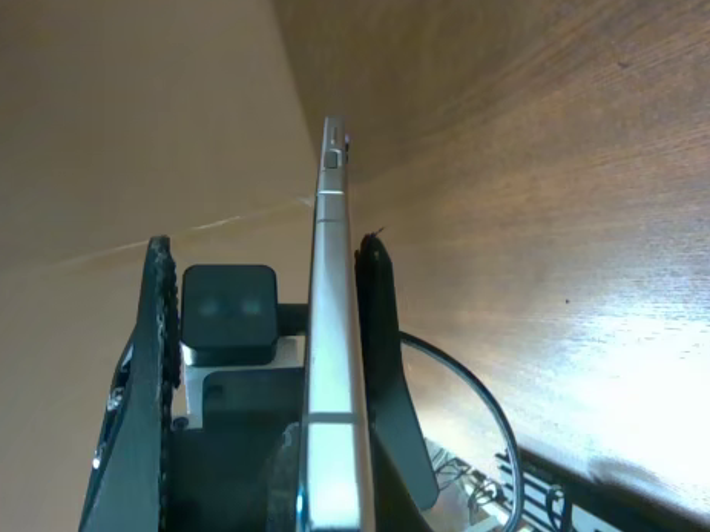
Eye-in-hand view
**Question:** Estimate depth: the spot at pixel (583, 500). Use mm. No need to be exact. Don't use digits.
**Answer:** four hundred ten millimetres

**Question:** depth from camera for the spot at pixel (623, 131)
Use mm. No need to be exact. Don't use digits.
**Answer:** three hundred millimetres

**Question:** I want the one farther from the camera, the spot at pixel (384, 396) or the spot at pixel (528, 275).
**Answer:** the spot at pixel (528, 275)

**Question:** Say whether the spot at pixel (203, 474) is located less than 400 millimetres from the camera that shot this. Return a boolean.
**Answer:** true

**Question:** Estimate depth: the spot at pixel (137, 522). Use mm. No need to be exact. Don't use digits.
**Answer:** one hundred twenty-four millimetres

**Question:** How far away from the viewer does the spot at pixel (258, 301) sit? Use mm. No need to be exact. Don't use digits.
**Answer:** two hundred twenty-two millimetres

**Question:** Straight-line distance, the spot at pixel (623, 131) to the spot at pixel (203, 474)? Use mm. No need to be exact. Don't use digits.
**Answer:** two hundred ninety-three millimetres

